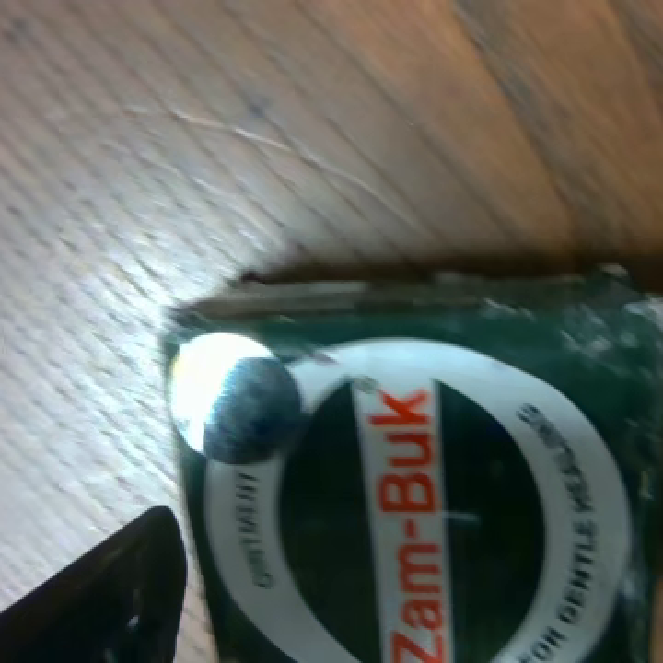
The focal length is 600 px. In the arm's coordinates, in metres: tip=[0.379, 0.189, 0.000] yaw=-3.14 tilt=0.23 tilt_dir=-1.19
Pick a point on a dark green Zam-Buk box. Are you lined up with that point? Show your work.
Dark green Zam-Buk box: pixel (418, 422)
Where the gripper would land: (405, 548)
Gap right in the picture ≈ 0.003 m
Gap up in the picture ≈ 0.027 m
Picture right, in the arm's axes = (cos(yaw), sin(yaw)) = (cos(-3.14), sin(-3.14)) = (-1.000, -0.002)
Picture up, in the arm's axes = (-sin(yaw), cos(yaw)) = (0.002, -1.000)
Move = gap right * picture right + gap up * picture up = 0.003 * (-1.000, -0.002) + 0.027 * (0.002, -1.000) = (-0.003, -0.027) m
Goal = tip + move = (0.379, 0.189) + (-0.003, -0.027) = (0.376, 0.162) m
Distance to move = sqrt((-0.003)^2 + (-0.027)^2) = 0.027 m
Lined up (within 0.02 m)? 0.027 >= 0.02, so no
